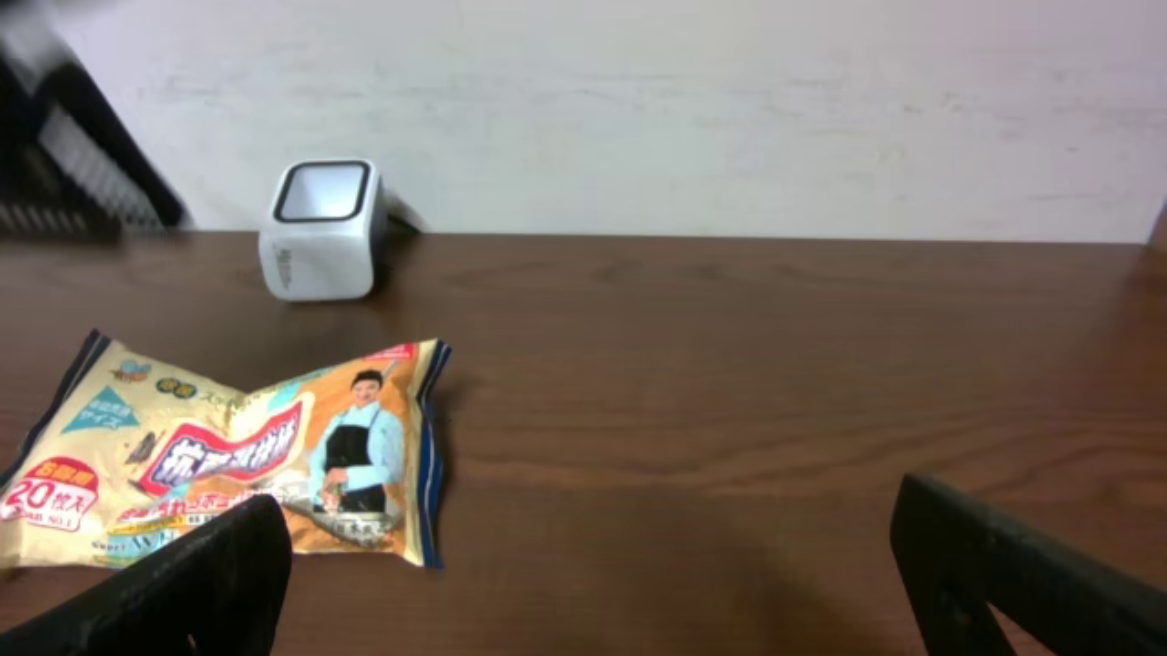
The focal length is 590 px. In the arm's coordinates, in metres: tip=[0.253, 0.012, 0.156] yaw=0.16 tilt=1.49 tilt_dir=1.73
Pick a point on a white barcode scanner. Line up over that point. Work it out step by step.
White barcode scanner: pixel (325, 226)
Going straight down, the gripper lands: below the picture
Offset right in the picture ~ -0.202 m
Offset up in the picture ~ 0.380 m
Picture right, in the arm's axes = (cos(yaw), sin(yaw)) = (cos(0.16), sin(0.16)) = (0.987, 0.159)
Picture up, in the arm's axes = (-sin(yaw), cos(yaw)) = (-0.159, 0.987)
Move = offset right * picture right + offset up * picture up = -0.202 * (0.987, 0.159) + 0.380 * (-0.159, 0.987) = (-0.260, 0.343) m
Target = tip + move = (0.253, 0.012) + (-0.260, 0.343) = (-0.007, 0.355) m
Length of the move = sqrt((-0.260)**2 + 0.343**2) = 0.430 m
Already lined up (within 0.02 m)? 0.430 >= 0.02, so no
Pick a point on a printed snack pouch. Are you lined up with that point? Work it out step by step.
Printed snack pouch: pixel (155, 445)
Going straight down, the gripper lands: below the picture
Offset right in the picture ~ -0.222 m
Offset up in the picture ~ 0.172 m
Picture right, in the arm's axes = (cos(yaw), sin(yaw)) = (cos(0.16), sin(0.16)) = (0.987, 0.159)
Picture up, in the arm's axes = (-sin(yaw), cos(yaw)) = (-0.159, 0.987)
Move = offset right * picture right + offset up * picture up = -0.222 * (0.987, 0.159) + 0.172 * (-0.159, 0.987) = (-0.246, 0.134) m
Target = tip + move = (0.253, 0.012) + (-0.246, 0.134) = (0.007, 0.146) m
Length of the move = sqrt((-0.246)**2 + 0.134**2) = 0.280 m
Lined up (within 0.02 m)? 0.280 >= 0.02, so no
